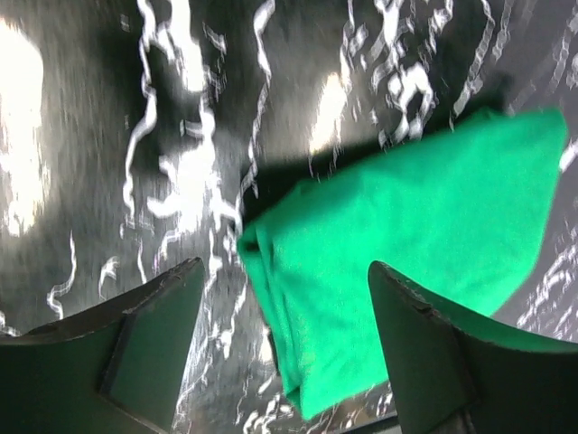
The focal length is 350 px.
(1) So how far away from us is the surface at (86, 174) in this picture? [metres] Roughly is fine. Format: JSON
Solution: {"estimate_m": 0.16}
(2) Tell me if the surface at (369, 234) is beyond 0.13 m from the camera. Format: JSON
Solution: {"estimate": true}
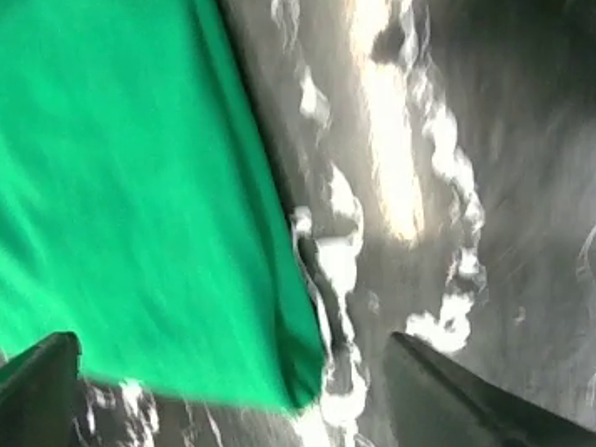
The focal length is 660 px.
(3) So how far away from us is the surface at (484, 397) in this picture? [metres] Roughly is fine. Format: JSON
Solution: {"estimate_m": 0.10}
(4) Tell me if the surface at (0, 153) is beyond 0.5 m from the camera. Format: JSON
Solution: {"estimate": false}
